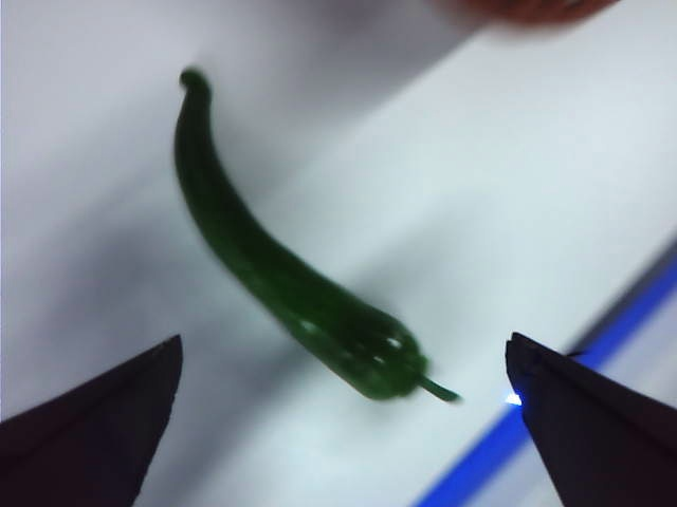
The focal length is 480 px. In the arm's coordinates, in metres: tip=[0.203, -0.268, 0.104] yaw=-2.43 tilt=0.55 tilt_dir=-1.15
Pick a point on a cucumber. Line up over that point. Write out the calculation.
Cucumber: pixel (287, 275)
Spot straight below the gripper: (322, 346)
Gap right in the picture ≈ -0.014 m
Gap up in the picture ≈ 0.028 m
Picture right, in the arm's axes = (cos(yaw), sin(yaw)) = (cos(-2.43), sin(-2.43)) = (-0.757, -0.653)
Picture up, in the arm's axes = (-sin(yaw), cos(yaw)) = (0.653, -0.757)
Move = gap right × picture right + gap up × picture up = -0.014 × (-0.757, -0.653) + 0.028 × (0.653, -0.757) = (0.029, -0.012) m
Target = tip + move = (0.203, -0.268) + (0.029, -0.012) = (0.232, -0.280) m
Length of the move = √(0.029² + (-0.012)²) = 0.031 m
Already lined up (within 0.02 m)? 0.031 ≥ 0.02, so no
